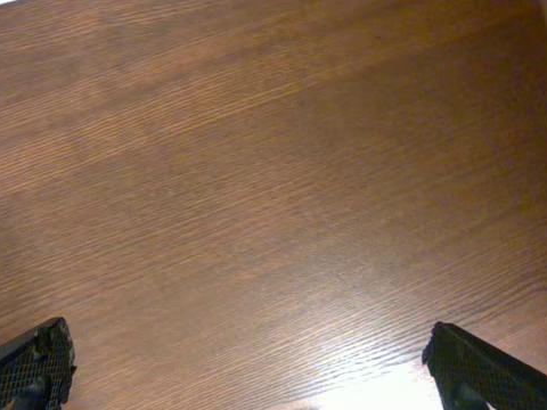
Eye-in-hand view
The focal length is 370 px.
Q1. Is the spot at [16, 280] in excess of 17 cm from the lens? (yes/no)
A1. Yes.

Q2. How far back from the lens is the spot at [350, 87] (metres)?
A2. ~0.357 m.

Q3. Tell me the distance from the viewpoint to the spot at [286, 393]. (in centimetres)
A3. ~32.8 cm.

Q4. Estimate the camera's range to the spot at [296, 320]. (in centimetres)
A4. ~33.4 cm.

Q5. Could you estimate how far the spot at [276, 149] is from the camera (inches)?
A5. ~13.3 in.

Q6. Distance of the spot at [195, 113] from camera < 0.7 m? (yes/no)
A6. Yes.

